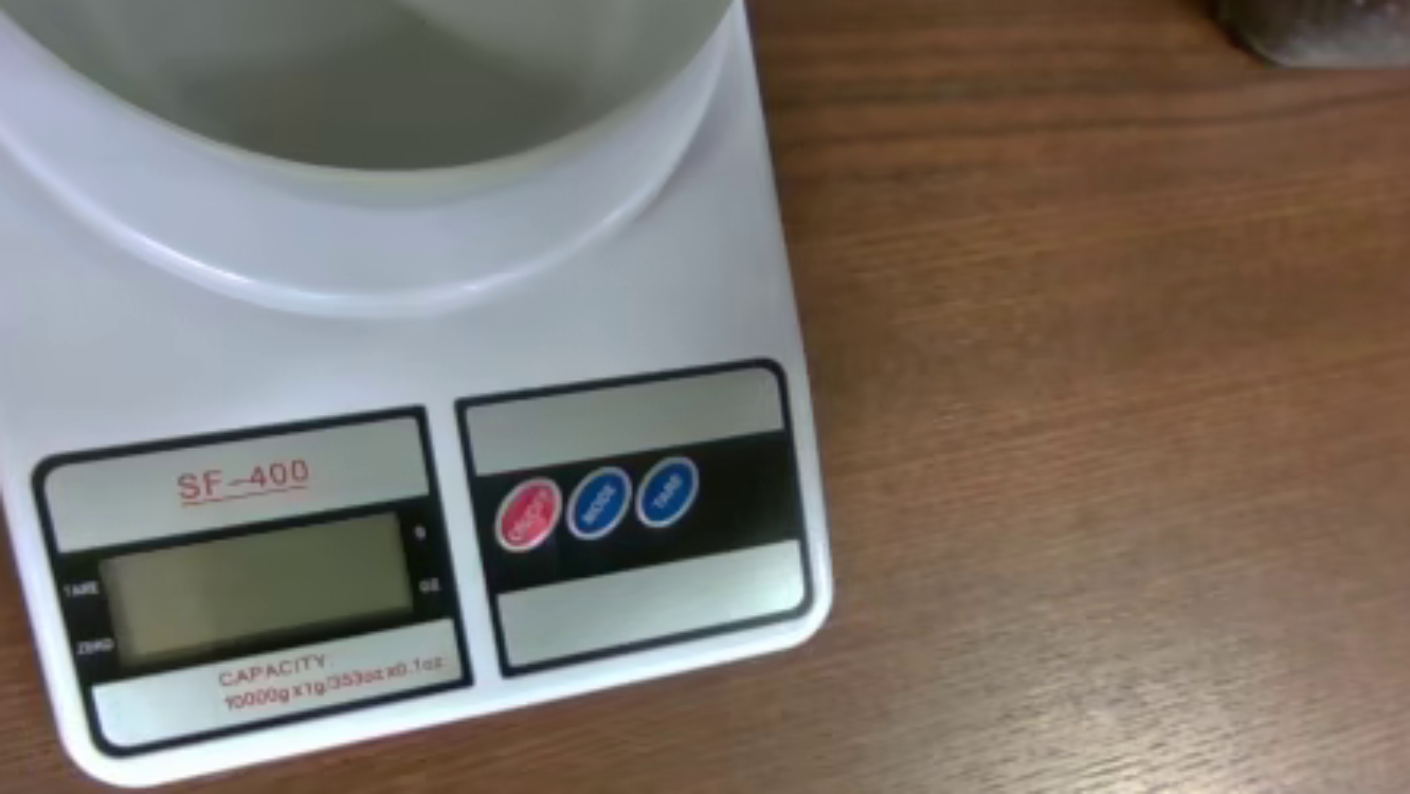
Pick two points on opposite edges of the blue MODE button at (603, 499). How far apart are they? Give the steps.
Actual span ~ 1.6 cm
Endpoints: (572, 531), (628, 475)
Apparent span = sqrt((628 - 572)**2 + (531 - 475)**2) = 79 px
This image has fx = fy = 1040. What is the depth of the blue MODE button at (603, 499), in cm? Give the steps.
Depth = focal length * actual span / apparent span = 1040 * 1.6 / 79 = 21.1 cm
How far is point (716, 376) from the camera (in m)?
0.215
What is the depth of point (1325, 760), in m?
0.283
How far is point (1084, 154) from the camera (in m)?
0.267
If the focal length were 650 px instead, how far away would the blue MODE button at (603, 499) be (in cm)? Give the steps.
Depth = focal length * actual span / apparent span = 650 * 1.6 / 79 = 13.2 cm
